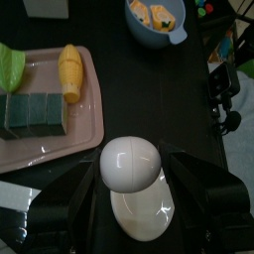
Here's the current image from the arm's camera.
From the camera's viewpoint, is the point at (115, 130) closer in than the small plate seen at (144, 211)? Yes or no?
no
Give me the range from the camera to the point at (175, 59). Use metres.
0.357 metres
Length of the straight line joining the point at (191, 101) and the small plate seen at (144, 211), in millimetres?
202 millimetres
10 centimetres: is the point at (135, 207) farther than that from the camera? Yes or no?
yes
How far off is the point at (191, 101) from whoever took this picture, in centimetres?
33.2 centimetres
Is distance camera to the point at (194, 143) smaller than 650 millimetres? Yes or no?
yes
